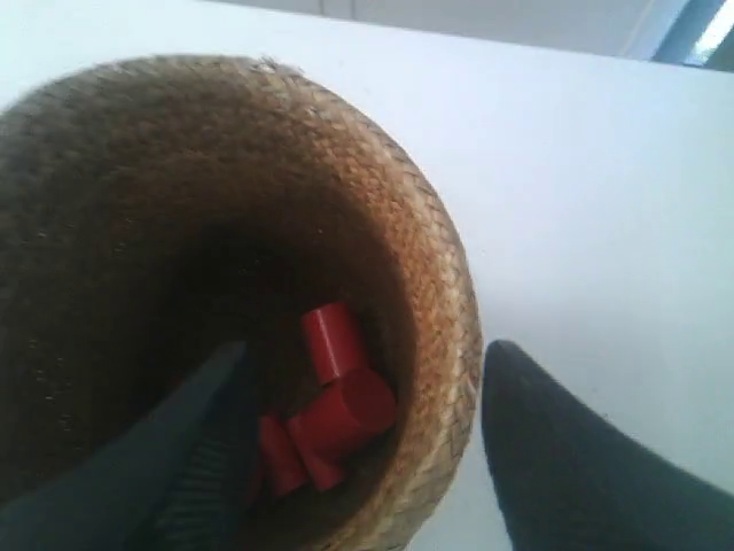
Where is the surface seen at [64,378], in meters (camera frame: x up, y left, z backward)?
(-0.077, 0.180, -0.342)

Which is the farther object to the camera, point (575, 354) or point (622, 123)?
point (622, 123)

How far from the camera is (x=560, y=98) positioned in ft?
1.860

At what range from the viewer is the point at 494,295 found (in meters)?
0.481

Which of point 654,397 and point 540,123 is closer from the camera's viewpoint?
point 654,397

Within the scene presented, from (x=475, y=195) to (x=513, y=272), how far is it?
0.081 metres

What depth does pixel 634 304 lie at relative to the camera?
0.477m

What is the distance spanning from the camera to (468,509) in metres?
0.414

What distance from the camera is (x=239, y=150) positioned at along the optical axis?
13.15 inches

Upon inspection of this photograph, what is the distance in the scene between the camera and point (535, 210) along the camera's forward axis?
515 mm

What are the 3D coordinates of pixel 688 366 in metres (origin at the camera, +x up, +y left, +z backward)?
(-0.093, -0.257, -0.455)

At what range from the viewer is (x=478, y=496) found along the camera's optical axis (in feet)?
1.371

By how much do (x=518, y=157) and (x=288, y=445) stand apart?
0.331m

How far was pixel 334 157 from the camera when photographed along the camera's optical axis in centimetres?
30.7

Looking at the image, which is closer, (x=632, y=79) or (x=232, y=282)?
(x=232, y=282)

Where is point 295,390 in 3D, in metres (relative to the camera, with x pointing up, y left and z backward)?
(-0.110, 0.055, -0.444)

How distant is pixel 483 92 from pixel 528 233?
16.0 cm

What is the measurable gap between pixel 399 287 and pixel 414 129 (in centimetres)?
28.8

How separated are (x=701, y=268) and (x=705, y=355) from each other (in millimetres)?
77

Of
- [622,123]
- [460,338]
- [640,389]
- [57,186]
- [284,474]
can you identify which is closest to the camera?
[460,338]

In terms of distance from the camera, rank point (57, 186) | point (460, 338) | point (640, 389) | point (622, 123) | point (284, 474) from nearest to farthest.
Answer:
point (460, 338) → point (57, 186) → point (284, 474) → point (640, 389) → point (622, 123)

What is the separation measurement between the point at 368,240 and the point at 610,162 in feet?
1.014

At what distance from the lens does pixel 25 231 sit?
0.300 metres
